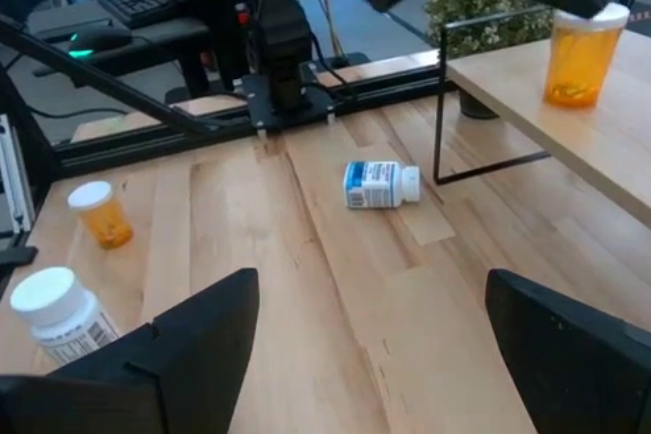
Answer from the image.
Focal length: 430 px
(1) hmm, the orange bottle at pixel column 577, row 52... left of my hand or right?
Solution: Right
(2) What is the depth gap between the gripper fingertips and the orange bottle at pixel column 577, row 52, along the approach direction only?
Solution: About 22.3 centimeters
